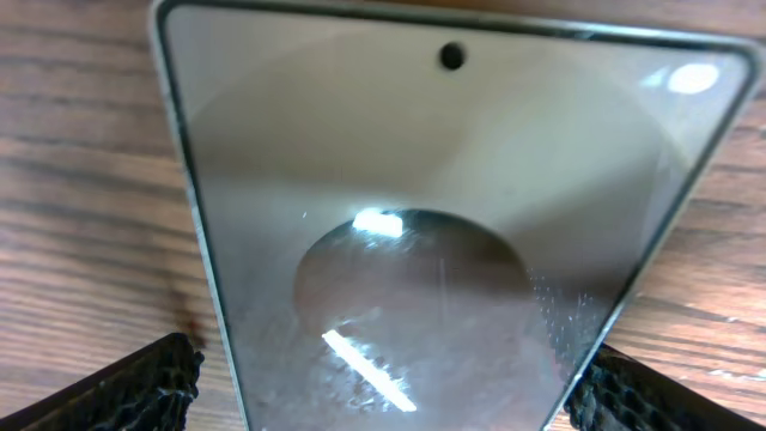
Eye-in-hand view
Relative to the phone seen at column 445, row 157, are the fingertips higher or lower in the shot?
lower

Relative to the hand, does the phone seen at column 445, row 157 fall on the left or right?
right

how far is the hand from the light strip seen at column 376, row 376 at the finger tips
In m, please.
about 0.005 meters

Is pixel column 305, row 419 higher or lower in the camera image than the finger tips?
lower

